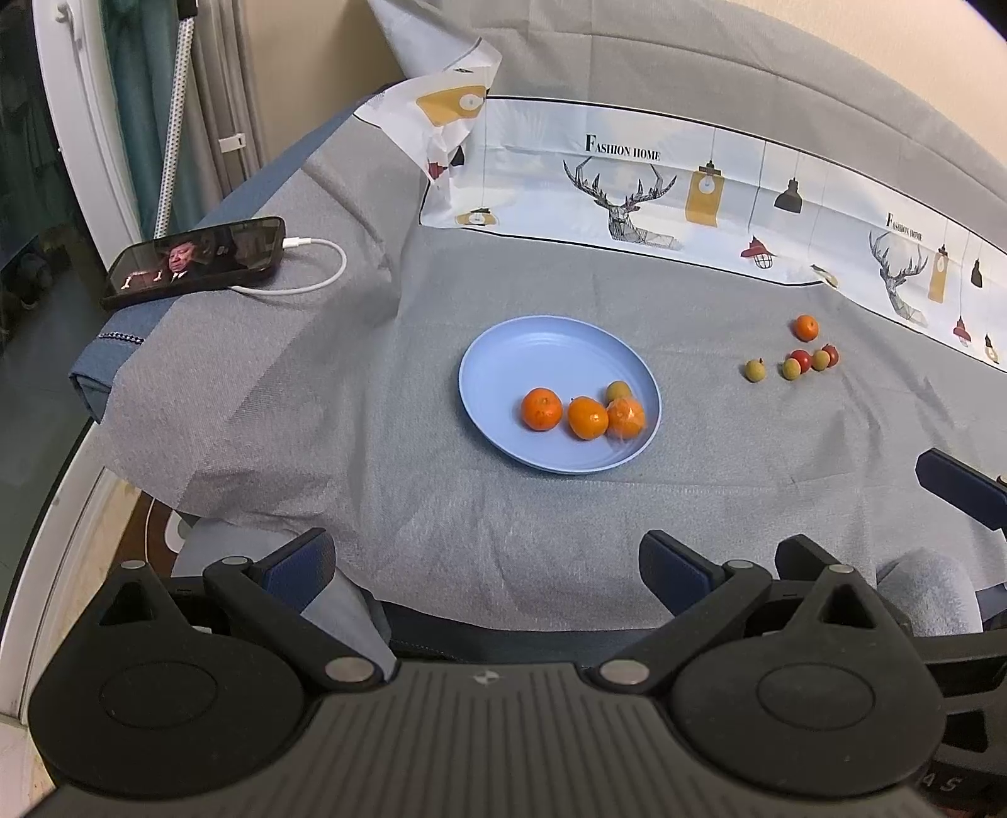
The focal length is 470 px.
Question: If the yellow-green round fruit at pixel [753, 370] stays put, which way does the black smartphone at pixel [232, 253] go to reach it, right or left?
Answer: right

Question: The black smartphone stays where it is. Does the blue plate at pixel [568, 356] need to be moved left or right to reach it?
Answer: left

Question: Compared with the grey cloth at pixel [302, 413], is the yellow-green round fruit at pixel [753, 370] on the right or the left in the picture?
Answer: right

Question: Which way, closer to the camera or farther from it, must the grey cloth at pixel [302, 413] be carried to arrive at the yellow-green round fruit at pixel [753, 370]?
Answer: farther

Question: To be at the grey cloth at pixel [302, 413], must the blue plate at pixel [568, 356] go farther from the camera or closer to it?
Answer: closer

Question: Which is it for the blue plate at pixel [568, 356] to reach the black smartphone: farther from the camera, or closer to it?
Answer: closer

